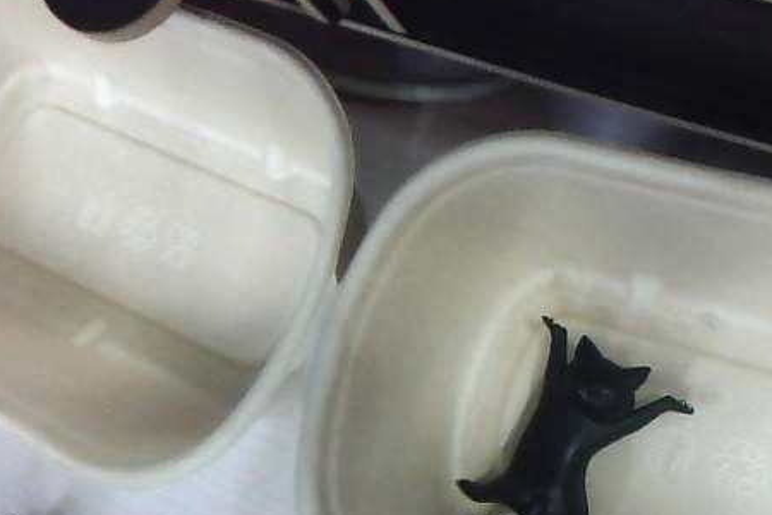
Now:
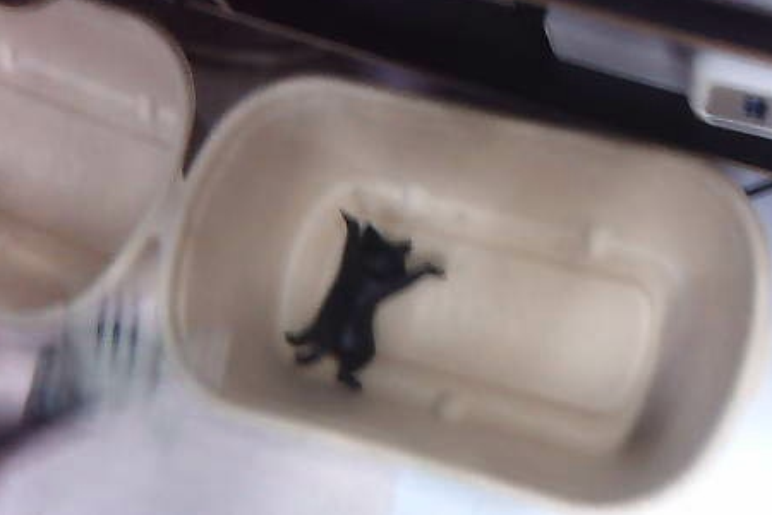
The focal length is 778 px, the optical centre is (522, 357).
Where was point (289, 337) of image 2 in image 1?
[463, 486]
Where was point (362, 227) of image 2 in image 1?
[573, 339]
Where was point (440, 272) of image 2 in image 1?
[683, 406]
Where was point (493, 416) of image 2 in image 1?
out of view
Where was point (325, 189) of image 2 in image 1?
[517, 280]
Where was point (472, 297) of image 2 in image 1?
[729, 443]
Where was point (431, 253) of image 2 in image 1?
[666, 374]
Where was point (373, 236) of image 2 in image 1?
[589, 354]
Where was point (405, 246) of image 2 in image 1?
[638, 372]
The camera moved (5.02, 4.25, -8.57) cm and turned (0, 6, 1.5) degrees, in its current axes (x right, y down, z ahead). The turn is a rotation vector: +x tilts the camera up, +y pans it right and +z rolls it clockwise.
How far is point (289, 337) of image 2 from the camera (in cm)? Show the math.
In image 1: (463, 486)
Lens distortion: small
Corrected for the turn = (463, 486) rotated by (0, -6, -1.5) degrees = (384, 490)
Parallax in y = 490 - 337 = 153 px
Pixels from centre = 490 - 357 = 133 px
Depth = (focal length · move down - pixels from centre · move ahead) / parallax = (778 · 4.25 - 133 · (-8.57)) / 153 = (3306.5 - (-1139.81)) / 153 = 4446.31 / 153 = 29.1 cm
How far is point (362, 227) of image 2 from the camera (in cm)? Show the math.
In image 1: (573, 339)
Lens distortion: small
Corrected for the turn = (573, 339) rotated by (0, -6, -1.5) degrees = (491, 339)
Parallax in x = 491 - 362 = 129 px
Pixels from centre = 491 - 522 = -31 px
Depth = (focal length · move right - pixels from centre · move ahead) / parallax = (778 · 5.02 - (-31) · (-8.57)) / 129 = (3905.56 - 265.67) / 129 = 3639.89 / 129 = 28.2 cm
